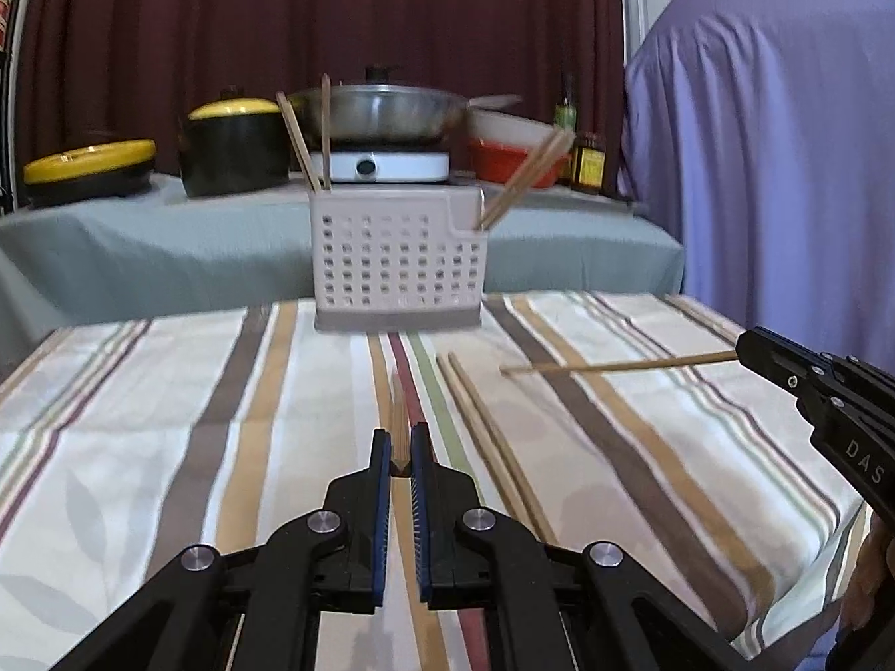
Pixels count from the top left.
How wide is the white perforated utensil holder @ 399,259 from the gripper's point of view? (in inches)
Roughly 7.1in.

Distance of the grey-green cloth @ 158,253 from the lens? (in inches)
Roughly 20.0in.

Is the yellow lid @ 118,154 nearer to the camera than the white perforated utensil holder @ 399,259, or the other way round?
The white perforated utensil holder.

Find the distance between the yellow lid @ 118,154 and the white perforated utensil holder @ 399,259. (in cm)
Roughly 58.4cm.

